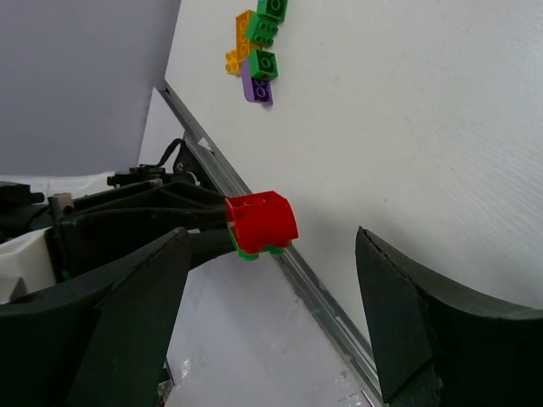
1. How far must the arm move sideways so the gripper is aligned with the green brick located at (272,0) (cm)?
left by 1.5 cm
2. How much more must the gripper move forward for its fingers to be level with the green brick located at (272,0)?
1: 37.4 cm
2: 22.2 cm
1
